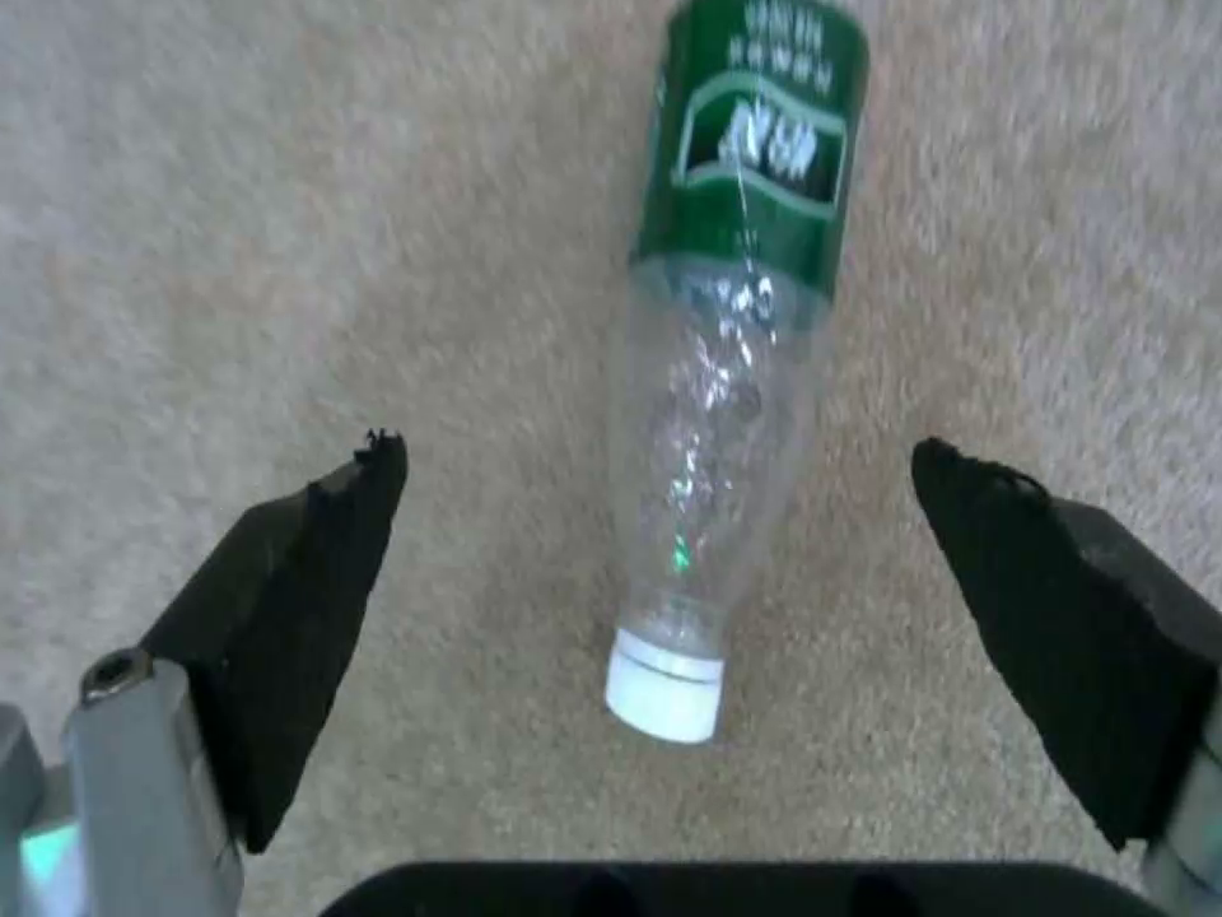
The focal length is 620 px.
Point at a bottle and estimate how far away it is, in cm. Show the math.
Position in the image: (726, 369)
Edges: (622, 352), (815, 381)
Apparent size = √((815 − 622)² + (381 − 352)²) = 195 px
Physical size ≈ 5.2 cm
Distance = focal length × physical size ÷ apparent size = 620 × 5.2 ÷ 195 = 16.5 cm
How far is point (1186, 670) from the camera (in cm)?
7.1
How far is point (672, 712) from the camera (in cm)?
16.1
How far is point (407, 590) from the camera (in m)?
0.197
